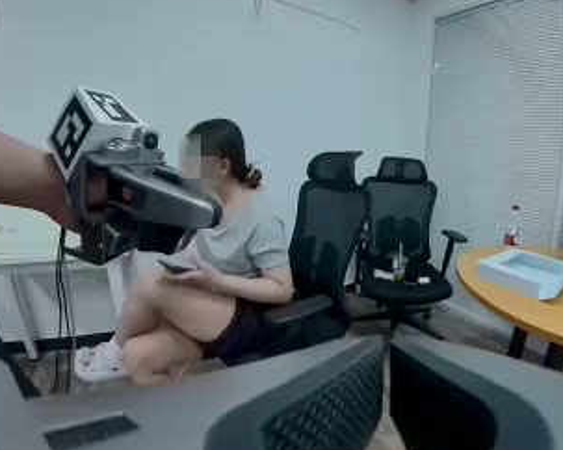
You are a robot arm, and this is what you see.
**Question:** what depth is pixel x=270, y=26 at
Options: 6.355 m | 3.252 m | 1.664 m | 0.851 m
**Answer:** 1.664 m

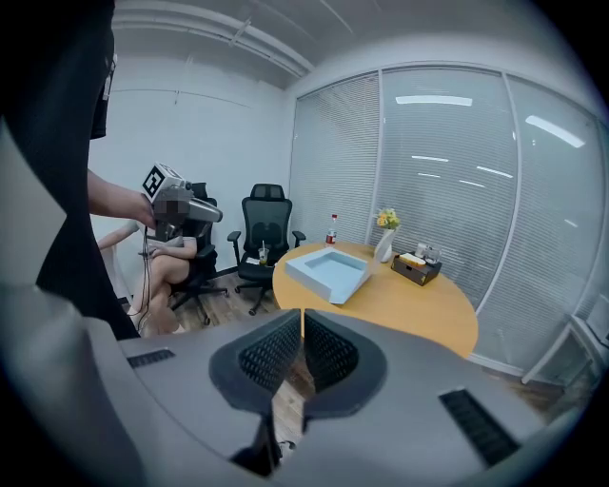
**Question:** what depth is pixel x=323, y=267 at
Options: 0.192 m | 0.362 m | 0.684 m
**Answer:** 0.684 m

